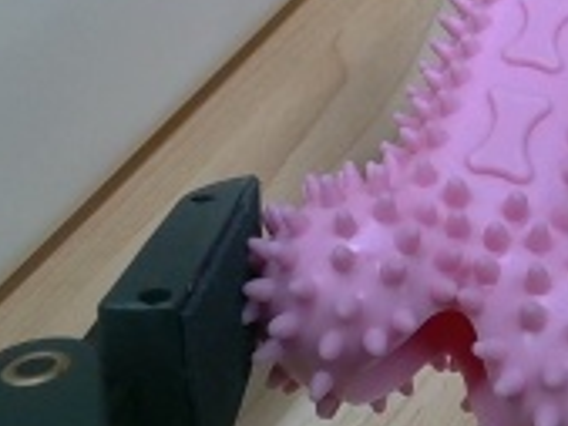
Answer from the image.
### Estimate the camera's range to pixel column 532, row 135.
Depth: 8.7 centimeters.

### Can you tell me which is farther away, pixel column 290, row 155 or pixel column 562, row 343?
Pixel column 290, row 155 sits farther back.

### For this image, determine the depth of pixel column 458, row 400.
16.2 centimeters.

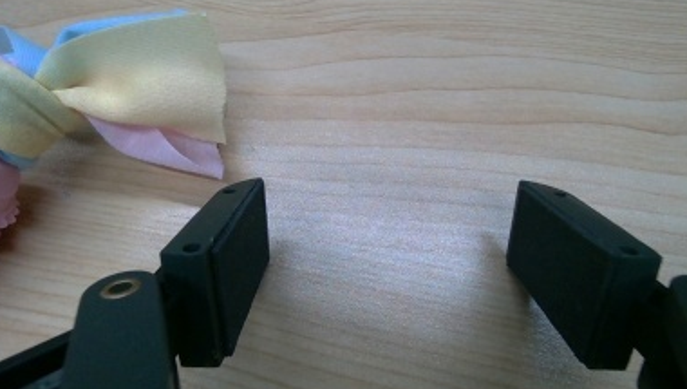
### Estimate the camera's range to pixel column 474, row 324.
Depth: 9.5 centimeters.

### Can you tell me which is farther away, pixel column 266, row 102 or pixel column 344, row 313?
Pixel column 266, row 102 sits farther back.

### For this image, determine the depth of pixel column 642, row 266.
5.9 centimeters.

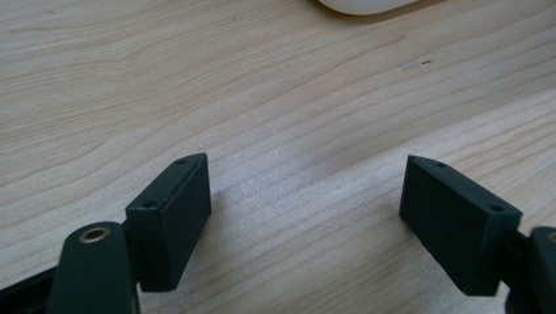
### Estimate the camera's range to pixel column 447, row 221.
Depth: 6.8 centimeters.

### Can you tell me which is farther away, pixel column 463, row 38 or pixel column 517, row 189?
Pixel column 463, row 38 sits farther back.

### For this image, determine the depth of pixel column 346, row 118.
12.6 centimeters.

